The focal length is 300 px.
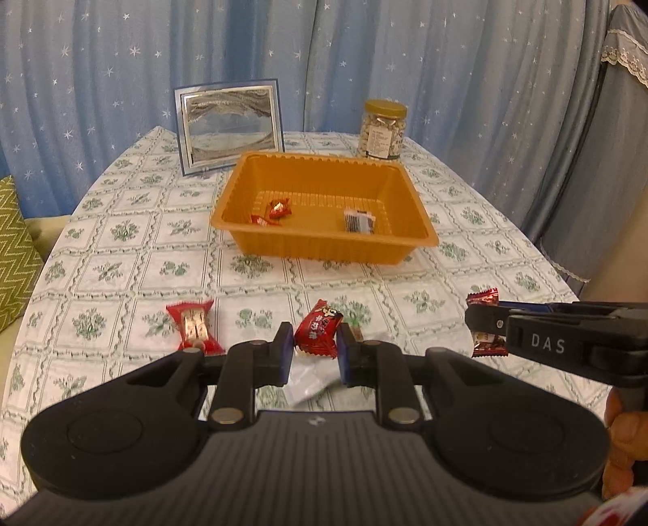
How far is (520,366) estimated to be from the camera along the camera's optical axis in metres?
0.276

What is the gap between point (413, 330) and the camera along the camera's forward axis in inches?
12.42

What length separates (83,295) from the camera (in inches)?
11.66

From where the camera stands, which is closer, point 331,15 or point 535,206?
point 331,15

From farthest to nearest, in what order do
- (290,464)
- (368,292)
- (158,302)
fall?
(368,292), (158,302), (290,464)

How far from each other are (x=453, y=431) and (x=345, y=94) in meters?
0.925

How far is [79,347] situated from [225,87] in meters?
0.501

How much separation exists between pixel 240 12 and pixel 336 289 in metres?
0.757

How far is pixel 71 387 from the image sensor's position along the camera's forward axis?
20.7 cm

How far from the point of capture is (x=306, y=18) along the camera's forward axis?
1.933ft

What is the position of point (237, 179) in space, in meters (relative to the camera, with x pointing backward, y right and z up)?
(-0.407, -0.111, 0.108)

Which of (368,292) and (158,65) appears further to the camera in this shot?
(158,65)

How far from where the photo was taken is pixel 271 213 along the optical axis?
0.439 meters

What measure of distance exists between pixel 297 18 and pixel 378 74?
0.960 ft

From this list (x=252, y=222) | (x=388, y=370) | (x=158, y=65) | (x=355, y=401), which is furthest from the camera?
(x=158, y=65)

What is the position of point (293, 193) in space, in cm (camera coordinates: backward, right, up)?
(-50.3, -3.7, 10.6)

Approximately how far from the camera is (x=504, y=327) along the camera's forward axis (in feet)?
0.508

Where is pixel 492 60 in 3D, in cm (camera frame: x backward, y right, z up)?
(-71.8, 58.5, 64.9)

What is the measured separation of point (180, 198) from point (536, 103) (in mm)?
1358

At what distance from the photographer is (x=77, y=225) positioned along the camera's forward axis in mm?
391

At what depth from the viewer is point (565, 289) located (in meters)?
0.379

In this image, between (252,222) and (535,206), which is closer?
(252,222)

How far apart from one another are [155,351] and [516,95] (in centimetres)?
132.5
